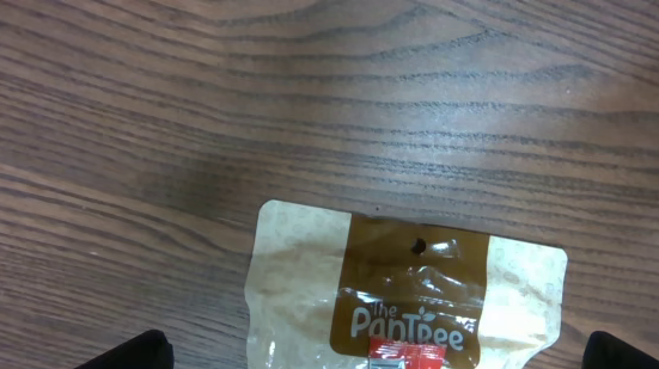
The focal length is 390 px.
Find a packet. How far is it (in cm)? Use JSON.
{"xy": [359, 276], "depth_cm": 18.1}
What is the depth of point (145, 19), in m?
0.167
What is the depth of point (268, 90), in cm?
17.6
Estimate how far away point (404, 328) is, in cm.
17.7
